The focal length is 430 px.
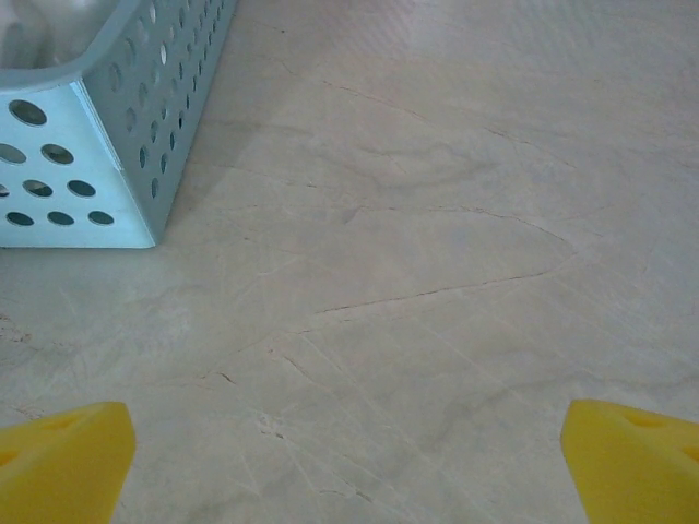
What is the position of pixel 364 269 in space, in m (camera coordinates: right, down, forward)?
(0.009, 0.002, 0.178)

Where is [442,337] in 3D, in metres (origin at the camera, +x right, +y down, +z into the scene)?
(0.037, 0.028, 0.161)

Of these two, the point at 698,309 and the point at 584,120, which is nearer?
the point at 698,309

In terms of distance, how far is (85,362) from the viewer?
150mm

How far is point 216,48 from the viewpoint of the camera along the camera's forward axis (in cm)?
24.6

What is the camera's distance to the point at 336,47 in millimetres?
284

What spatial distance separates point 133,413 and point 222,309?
4.6 centimetres

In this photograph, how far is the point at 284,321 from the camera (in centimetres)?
16.3

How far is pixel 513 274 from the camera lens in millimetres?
179

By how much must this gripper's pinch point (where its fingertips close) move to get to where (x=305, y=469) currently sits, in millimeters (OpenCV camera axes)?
(-13, 29, 40)

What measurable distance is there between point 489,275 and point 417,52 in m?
0.180

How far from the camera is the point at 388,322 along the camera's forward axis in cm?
16.4

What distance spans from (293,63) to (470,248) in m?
0.170

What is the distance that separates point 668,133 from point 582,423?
0.232 m

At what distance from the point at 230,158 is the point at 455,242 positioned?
0.386 feet

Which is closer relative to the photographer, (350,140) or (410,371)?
(410,371)

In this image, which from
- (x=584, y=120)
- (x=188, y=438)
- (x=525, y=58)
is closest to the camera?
(x=188, y=438)

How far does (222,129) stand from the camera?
0.229 m

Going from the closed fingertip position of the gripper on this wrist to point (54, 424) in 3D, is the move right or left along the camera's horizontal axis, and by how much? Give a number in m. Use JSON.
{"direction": "left", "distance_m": 0.055}

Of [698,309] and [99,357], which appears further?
[698,309]

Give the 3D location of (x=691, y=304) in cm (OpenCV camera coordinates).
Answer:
(14.3, 1.7, 17.3)

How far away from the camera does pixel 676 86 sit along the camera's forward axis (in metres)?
0.271

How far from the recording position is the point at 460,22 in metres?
0.312

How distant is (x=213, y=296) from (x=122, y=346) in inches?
1.43

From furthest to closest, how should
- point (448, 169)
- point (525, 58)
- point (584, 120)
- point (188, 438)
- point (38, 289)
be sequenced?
point (525, 58) → point (584, 120) → point (448, 169) → point (38, 289) → point (188, 438)

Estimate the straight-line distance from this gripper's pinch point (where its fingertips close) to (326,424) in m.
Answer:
0.052

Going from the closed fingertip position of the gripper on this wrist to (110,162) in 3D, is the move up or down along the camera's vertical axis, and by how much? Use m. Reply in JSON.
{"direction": "up", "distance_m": 0.067}
